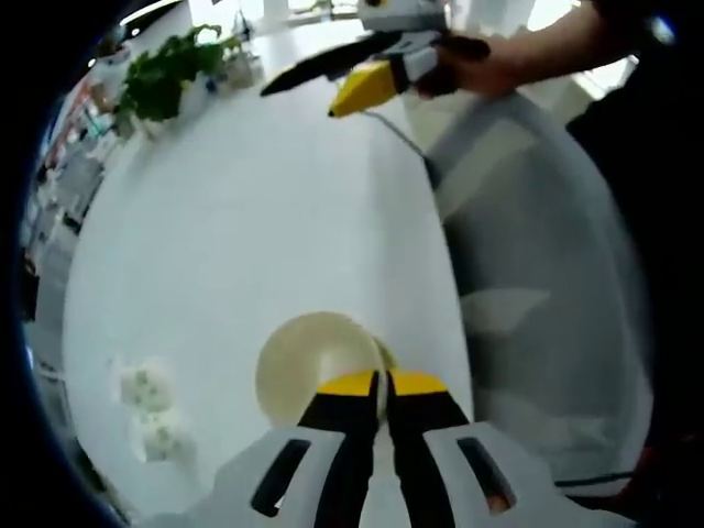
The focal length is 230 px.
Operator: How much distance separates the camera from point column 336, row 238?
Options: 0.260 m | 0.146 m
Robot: 0.260 m
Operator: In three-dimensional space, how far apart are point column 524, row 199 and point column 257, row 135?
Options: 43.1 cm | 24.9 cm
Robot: 43.1 cm
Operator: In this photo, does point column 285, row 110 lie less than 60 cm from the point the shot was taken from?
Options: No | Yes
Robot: Yes
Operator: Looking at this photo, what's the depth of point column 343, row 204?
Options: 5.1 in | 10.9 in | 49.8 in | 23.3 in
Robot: 10.9 in
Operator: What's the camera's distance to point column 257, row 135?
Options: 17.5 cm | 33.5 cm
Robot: 33.5 cm
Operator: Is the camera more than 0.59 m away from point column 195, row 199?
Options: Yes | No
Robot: No
